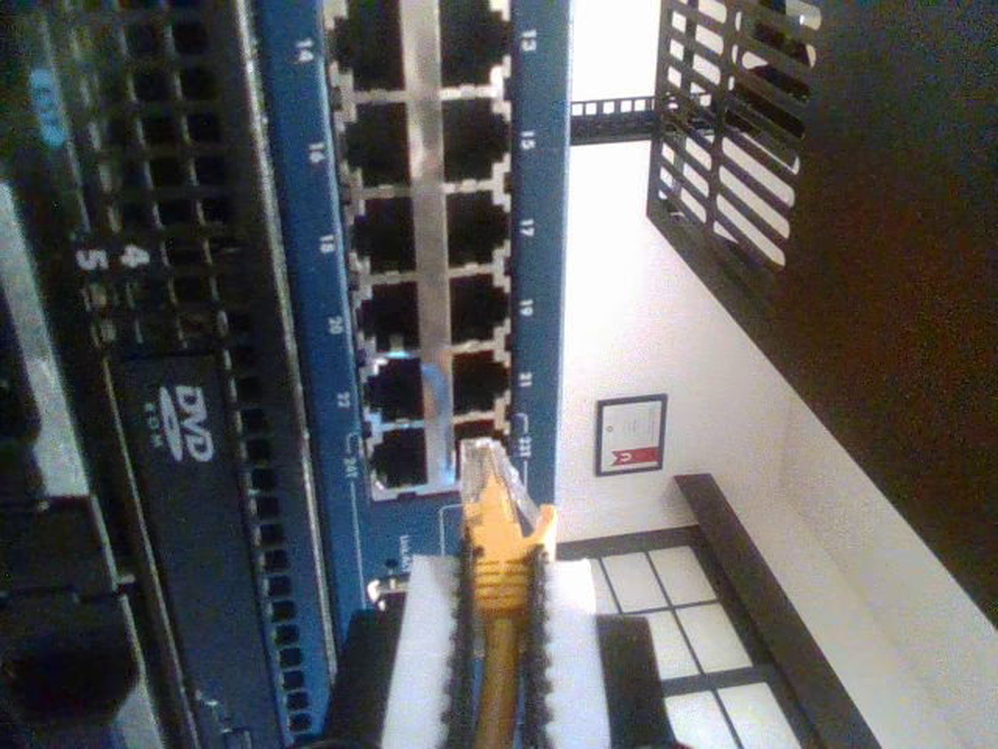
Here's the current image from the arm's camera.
(1) In the OpenGL convention, where the camera looks down the negative z axis, which object has a z value nearer to zero, the small square port at 479,305 or the framed notice at 629,422?
Solution: the small square port
(2) Suppose someone stood far beyond both objects, looking straight back toward the camera. Which would be nearer to them, the small square port at 479,305 or the framed notice at 629,422?
Solution: the framed notice
(3) Trading the positions of the small square port at 479,305 and the framed notice at 629,422, which of them, the small square port at 479,305 or the framed notice at 629,422, moves to the left?
Solution: the framed notice
(4) If the small square port at 479,305 and the framed notice at 629,422 were swept rightward together in the camera's view, which of the framed notice at 629,422 or the small square port at 479,305 would be at the back, liable to be bumped from behind?
Solution: the small square port
